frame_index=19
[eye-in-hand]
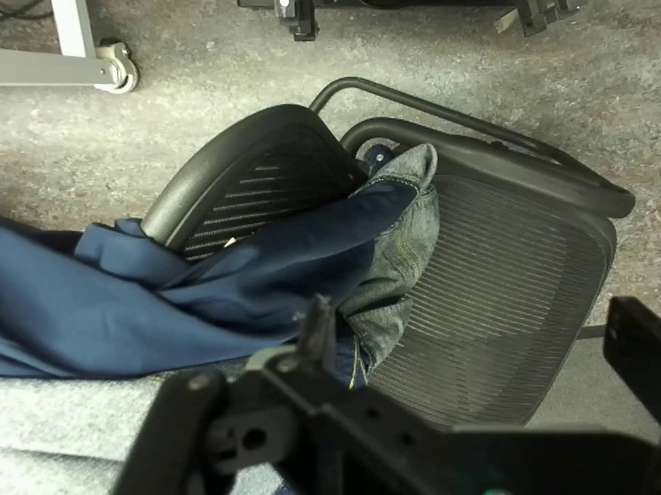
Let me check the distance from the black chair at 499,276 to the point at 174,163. 2.8 feet
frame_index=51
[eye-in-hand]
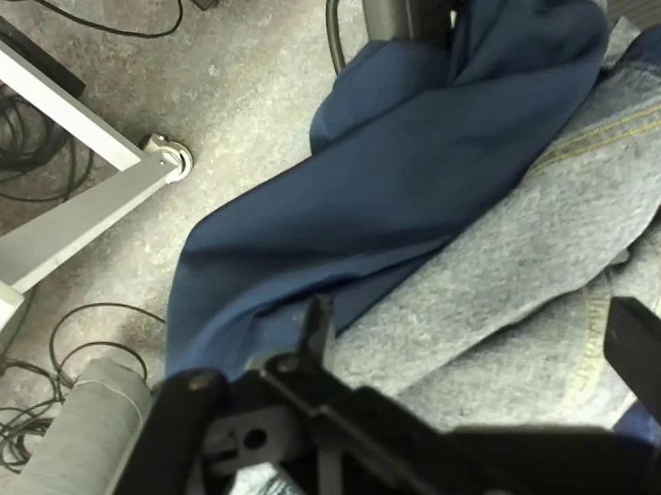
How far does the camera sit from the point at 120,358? 4.7 feet
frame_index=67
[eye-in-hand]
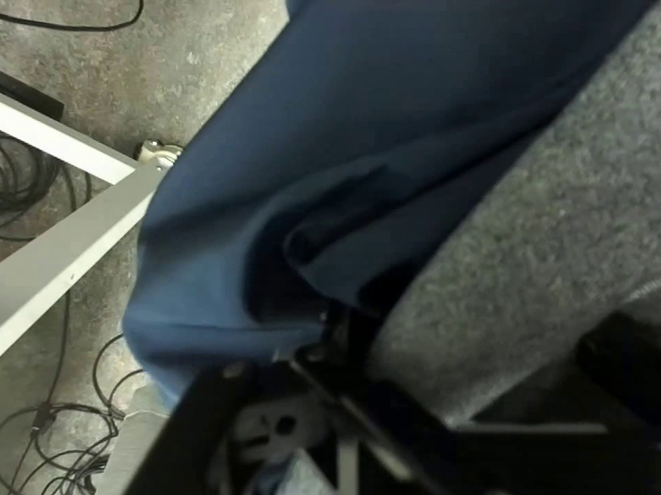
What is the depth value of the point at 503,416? 0.4 feet
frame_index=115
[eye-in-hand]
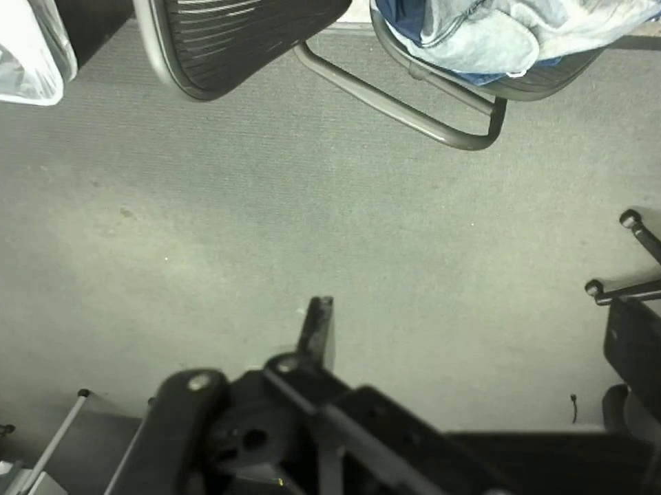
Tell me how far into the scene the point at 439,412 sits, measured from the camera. 7.3 feet
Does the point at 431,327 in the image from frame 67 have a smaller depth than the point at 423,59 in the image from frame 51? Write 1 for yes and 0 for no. 1
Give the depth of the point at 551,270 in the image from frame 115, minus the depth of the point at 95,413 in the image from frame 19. 4.0 feet
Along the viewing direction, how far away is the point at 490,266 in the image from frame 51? 0.7 feet
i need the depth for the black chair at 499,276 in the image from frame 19 2.8 feet
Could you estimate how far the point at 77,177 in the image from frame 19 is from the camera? 4.4 feet
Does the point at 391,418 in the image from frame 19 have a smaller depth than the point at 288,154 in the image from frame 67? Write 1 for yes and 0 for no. 1
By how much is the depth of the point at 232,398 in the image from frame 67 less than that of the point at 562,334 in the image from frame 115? 5.2 feet
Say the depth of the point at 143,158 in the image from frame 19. 4.3 feet
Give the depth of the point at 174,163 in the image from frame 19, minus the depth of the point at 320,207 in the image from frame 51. 3.5 feet
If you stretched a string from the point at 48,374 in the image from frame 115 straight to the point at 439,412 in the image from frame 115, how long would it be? 6.7 feet
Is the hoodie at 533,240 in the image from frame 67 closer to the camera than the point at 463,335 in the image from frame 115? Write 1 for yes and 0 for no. 1
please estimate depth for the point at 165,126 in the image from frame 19 4.2 feet
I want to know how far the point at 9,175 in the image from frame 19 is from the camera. 4.5 feet
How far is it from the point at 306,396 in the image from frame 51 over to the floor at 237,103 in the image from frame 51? 3.8 feet
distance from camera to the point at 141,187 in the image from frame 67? 2.9 feet
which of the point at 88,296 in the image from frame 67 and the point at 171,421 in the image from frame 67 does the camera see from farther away The point at 88,296 in the image from frame 67
